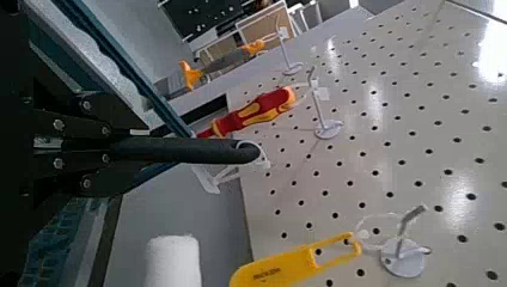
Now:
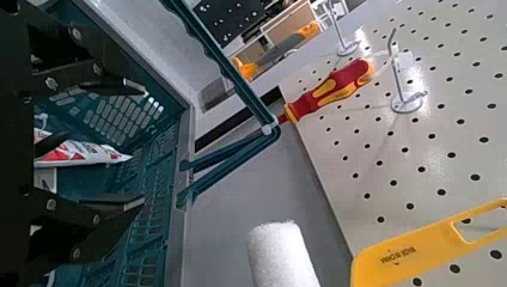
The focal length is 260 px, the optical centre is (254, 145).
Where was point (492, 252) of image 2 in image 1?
[358, 271]
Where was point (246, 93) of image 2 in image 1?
[164, 112]
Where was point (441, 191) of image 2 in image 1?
[335, 215]
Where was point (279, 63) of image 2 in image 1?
[231, 71]
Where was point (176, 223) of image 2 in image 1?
[85, 226]
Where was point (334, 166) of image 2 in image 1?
[257, 181]
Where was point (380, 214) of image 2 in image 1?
[285, 230]
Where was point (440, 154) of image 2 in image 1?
[342, 181]
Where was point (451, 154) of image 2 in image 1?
[349, 183]
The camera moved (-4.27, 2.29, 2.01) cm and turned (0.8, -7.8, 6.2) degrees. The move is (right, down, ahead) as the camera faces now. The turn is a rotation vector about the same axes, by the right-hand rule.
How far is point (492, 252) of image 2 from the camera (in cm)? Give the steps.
In image 1: (358, 271)
Lens distortion: small
Without the rotation = (358, 271) rotated by (-0.8, 7.8, -6.2) degrees = (417, 270)
Shift in x = 417 − 492 = -75 px
Pixels from centre = 417 − 254 = 163 px
Depth = (focal length × move right − pixels from centre × move ahead) / shift = (260 × (-4.27) − 163 × 2.01) / (-75) = (-1110.2 − 327.63) / (-75) = -1437.83 / (-75) = 19.2 cm
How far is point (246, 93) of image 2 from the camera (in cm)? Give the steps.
In image 1: (164, 112)
Lens distortion: small
Without the rotation = (164, 112) rotated by (-0.8, 7.8, -6.2) degrees = (199, 124)
Shift in x = 199 − 246 = -47 px
Pixels from centre = 199 − 254 = -55 px
Depth = (focal length × move right − pixels from centre × move ahead) / shift = (260 × (-4.27) − (-55) × 2.01) / (-47) = (-1110.2 − (-110.55)) / (-47) = -999.65 / (-47) = 21.3 cm
